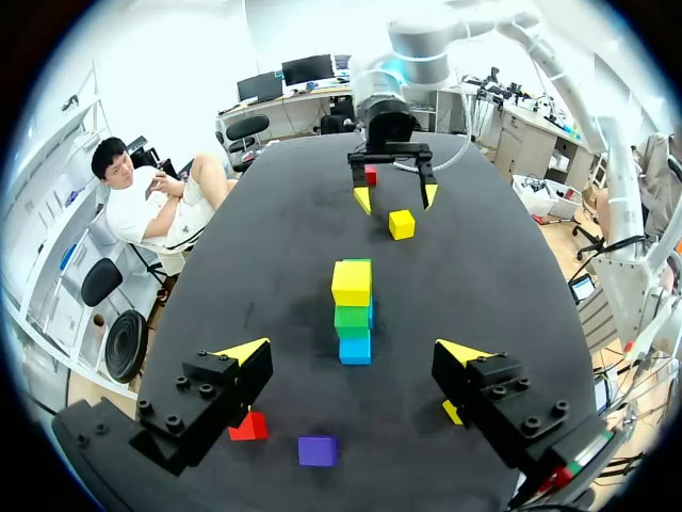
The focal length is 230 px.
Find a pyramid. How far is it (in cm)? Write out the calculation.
Pixel: (354, 315)
Endpoints: (334, 312), (372, 312)
Apparent size = 372 - 334 = 38 px
Physical size ≈ 3.5 cm
Depth = focal length * physical size / apparent size = 230 * 3.5 / 38 = 21.2 cm
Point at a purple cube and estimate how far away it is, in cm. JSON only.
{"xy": [317, 451], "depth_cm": 14.4}
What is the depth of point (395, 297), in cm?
27.4
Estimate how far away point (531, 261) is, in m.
0.283
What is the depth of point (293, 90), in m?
2.027
